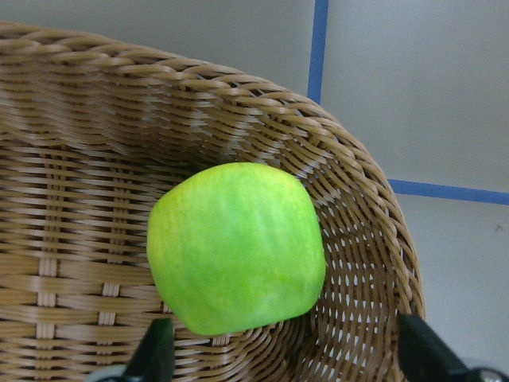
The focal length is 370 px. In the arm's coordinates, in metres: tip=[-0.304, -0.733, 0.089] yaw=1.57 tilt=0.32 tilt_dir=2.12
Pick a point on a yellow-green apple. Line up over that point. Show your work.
Yellow-green apple: pixel (235, 247)
Spot straight below the gripper: (275, 317)
Gap right in the image ≈ -0.020 m
Gap up in the image ≈ 0.034 m
Image right, in the arm's axes = (cos(yaw), sin(yaw)) = (cos(1.57), sin(1.57)) = (0.001, 1.000)
Image up, in the arm's axes = (-sin(yaw), cos(yaw)) = (-1.000, 0.001)
Move = gap right * image right + gap up * image up = -0.020 * (0.001, 1.000) + 0.034 * (-1.000, 0.001) = (-0.034, -0.020) m
Goal = tip + move = (-0.304, -0.733) + (-0.034, -0.020) = (-0.338, -0.753) m
Length of the move = sqrt((-0.034)^2 + (-0.020)^2) = 0.039 m
Lined up already (within 0.02 m)? 0.039 >= 0.02, so no
